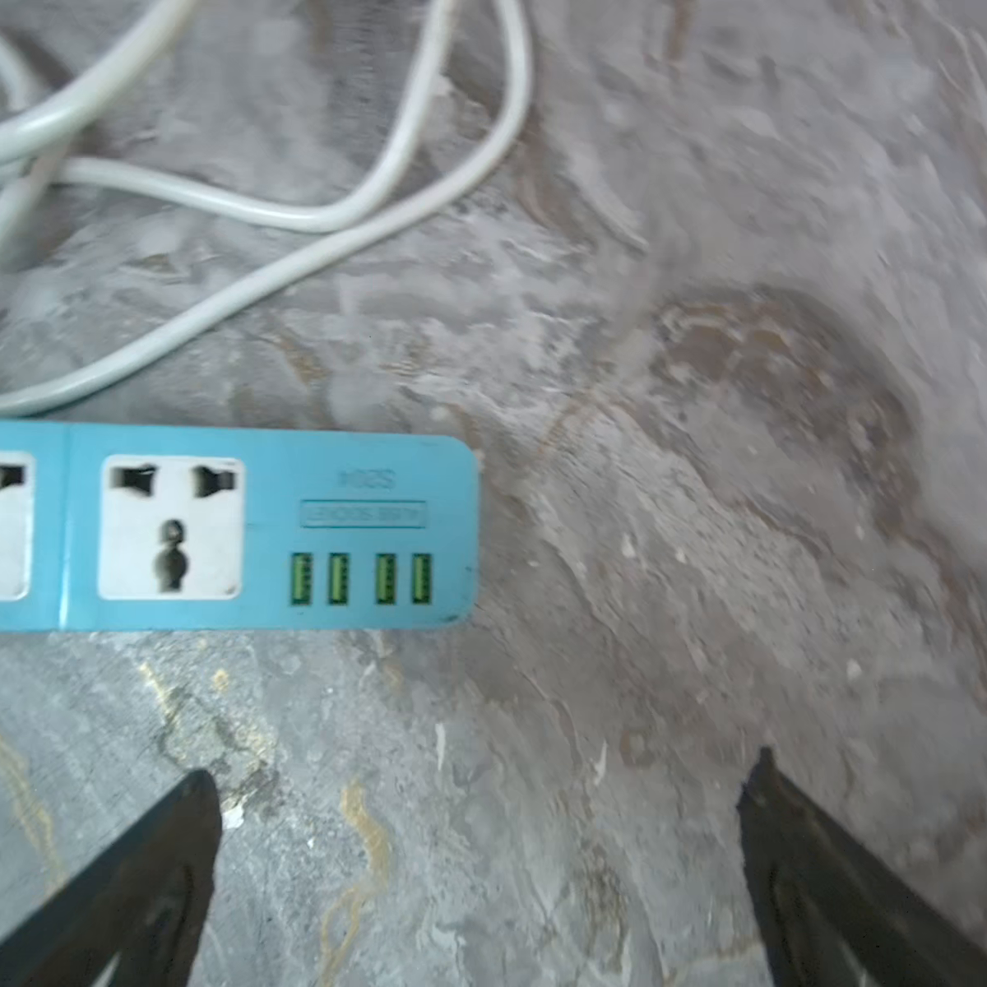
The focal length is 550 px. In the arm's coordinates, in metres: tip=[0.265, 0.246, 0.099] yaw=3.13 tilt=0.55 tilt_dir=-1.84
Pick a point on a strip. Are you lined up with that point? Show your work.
Strip: at (141, 528)
Where the gripper would land: (449, 672)
Error right in the picture ≈ -0.082 m
Error up in the picture ≈ 0.043 m
Picture right, in the arm's axes = (cos(yaw), sin(yaw)) = (cos(3.13), sin(3.13)) = (-1.000, 0.012)
Picture up, in the arm's axes = (-sin(yaw), cos(yaw)) = (-0.012, -1.000)
Move = error right · picture right + error up · picture up = -0.082 · (-1.000, 0.012) + 0.043 · (-0.012, -1.000) = (0.081, -0.044) m
Goal = tip + move = (0.265, 0.246) + (0.081, -0.044) = (0.346, 0.202) m
Length of the move = √(0.081² + (-0.044)²) = 0.092 m
Lined up (within 0.02 m)? 0.092 ≥ 0.02, so no
